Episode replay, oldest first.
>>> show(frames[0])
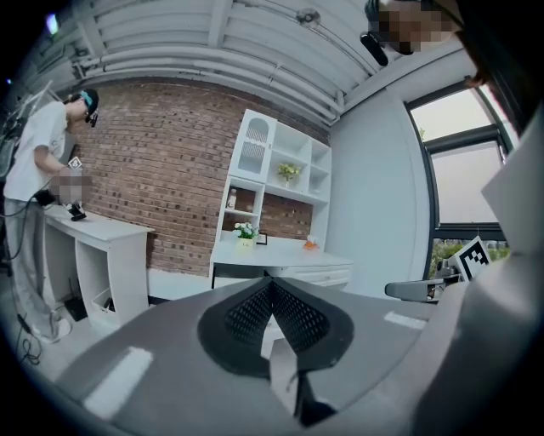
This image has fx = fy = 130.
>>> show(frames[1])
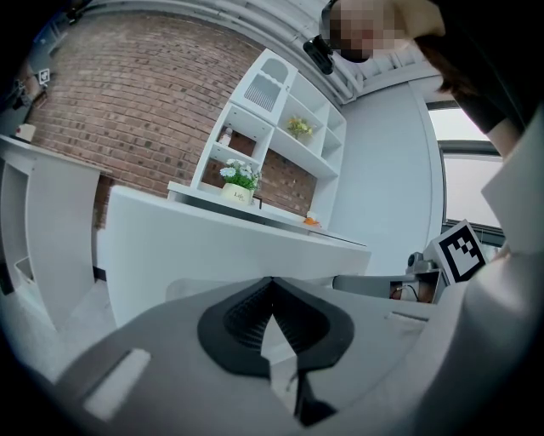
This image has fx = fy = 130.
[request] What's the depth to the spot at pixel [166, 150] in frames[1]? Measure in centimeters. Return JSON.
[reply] {"answer_cm": 63.8}
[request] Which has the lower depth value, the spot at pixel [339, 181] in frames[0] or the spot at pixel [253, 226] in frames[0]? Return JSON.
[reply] {"answer": "spot at pixel [253, 226] in frames[0]"}
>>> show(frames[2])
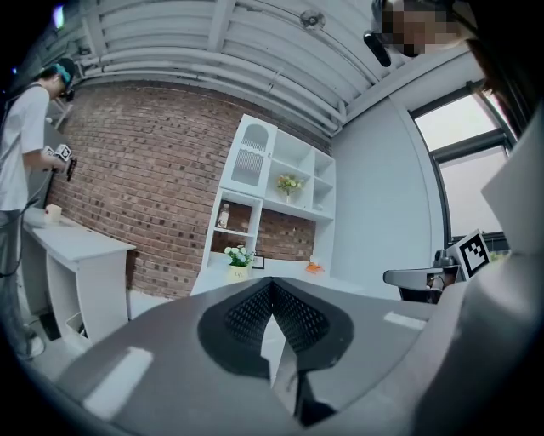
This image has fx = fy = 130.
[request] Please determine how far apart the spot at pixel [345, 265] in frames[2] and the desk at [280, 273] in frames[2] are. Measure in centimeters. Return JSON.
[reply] {"answer_cm": 78.8}
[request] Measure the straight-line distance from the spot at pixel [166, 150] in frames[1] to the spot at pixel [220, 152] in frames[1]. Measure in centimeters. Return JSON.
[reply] {"answer_cm": 41.8}
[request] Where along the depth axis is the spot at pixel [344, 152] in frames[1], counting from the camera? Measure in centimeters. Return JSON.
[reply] {"answer_cm": 139.0}
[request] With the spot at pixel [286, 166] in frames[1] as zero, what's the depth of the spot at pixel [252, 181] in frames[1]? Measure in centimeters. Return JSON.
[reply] {"answer_cm": -59.2}
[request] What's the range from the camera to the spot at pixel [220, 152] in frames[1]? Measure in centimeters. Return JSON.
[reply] {"answer_cm": 61.6}
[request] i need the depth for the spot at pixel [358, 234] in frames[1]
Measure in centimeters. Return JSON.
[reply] {"answer_cm": 110.3}
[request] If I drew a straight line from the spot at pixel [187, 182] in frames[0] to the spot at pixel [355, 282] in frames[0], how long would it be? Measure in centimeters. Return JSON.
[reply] {"answer_cm": 195.9}
